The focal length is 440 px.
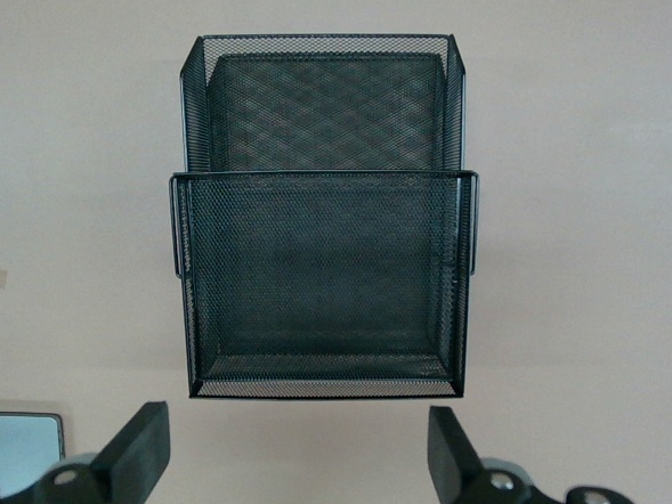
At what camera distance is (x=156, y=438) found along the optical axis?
140mm

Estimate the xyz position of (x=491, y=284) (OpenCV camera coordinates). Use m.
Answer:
(0.187, 0.039, 0.534)

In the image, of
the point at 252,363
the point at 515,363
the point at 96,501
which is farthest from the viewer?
the point at 515,363

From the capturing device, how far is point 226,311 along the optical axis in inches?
20.87

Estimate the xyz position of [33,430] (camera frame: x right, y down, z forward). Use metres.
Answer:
(-0.388, 0.229, 0.556)

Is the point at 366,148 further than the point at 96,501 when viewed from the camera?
Yes

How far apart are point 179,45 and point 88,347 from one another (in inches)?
14.92

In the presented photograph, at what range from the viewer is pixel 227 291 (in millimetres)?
526

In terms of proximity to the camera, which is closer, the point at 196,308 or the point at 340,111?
the point at 196,308

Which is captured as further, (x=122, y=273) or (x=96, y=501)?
(x=122, y=273)

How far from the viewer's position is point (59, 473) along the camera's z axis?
0.109 metres

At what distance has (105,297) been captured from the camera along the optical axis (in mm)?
533

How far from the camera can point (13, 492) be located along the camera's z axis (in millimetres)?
572

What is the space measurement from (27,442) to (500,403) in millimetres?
609

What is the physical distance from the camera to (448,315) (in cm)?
42.5

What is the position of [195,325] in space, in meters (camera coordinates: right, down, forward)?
(-0.128, 0.067, 0.400)

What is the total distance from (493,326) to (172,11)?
521 millimetres

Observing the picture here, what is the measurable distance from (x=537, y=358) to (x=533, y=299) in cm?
7.7

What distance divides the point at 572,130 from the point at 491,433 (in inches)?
15.14

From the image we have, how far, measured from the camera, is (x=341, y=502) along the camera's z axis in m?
0.577

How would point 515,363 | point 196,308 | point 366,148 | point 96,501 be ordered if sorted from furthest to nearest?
point 515,363, point 366,148, point 196,308, point 96,501

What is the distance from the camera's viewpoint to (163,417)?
0.145 metres

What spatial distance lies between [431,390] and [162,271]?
0.337 m
